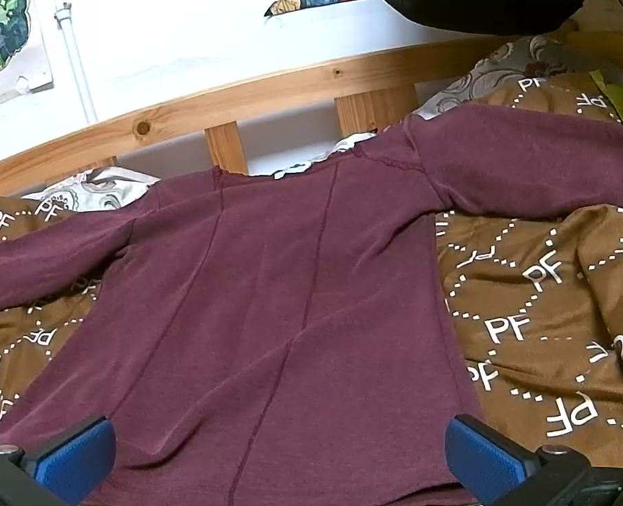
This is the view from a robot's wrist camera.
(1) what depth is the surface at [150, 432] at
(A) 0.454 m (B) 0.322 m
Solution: B
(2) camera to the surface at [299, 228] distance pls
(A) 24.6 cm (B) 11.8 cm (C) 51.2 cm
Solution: C
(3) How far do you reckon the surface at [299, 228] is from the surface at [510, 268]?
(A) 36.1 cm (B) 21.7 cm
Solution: B
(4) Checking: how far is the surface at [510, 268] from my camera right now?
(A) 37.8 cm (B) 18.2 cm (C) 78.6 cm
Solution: A
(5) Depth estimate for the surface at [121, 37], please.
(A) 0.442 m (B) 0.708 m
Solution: B
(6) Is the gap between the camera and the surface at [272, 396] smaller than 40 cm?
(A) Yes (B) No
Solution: A
